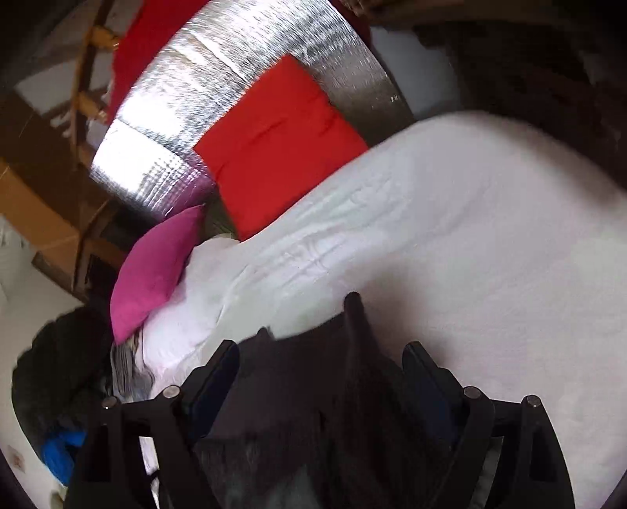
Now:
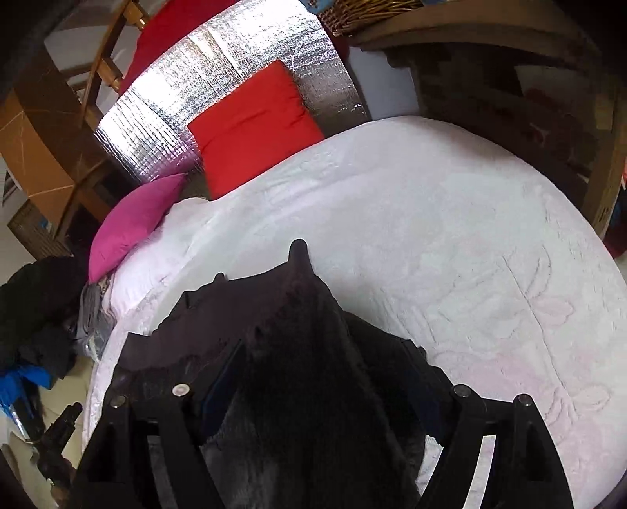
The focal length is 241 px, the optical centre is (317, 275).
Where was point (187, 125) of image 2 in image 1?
[193, 148]
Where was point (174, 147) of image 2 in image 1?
[184, 174]
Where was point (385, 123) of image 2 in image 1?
[448, 126]
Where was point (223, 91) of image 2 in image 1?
[227, 101]
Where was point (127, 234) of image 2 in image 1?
[145, 298]
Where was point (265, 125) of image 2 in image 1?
[288, 137]
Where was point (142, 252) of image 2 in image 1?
[167, 313]
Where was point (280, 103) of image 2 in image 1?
[302, 107]
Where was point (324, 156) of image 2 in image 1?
[379, 182]
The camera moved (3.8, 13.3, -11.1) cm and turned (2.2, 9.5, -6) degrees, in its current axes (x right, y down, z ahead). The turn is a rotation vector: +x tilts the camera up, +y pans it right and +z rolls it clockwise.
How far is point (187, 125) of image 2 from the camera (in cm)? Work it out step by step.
Match in image 1: (193, 148)
Lens distortion: too large to triangulate
Estimated depth ≈ 67.4 cm
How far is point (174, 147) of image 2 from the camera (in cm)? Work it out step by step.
Match in image 1: (184, 174)
Lens distortion: too large to triangulate
Estimated depth ≈ 73.0 cm
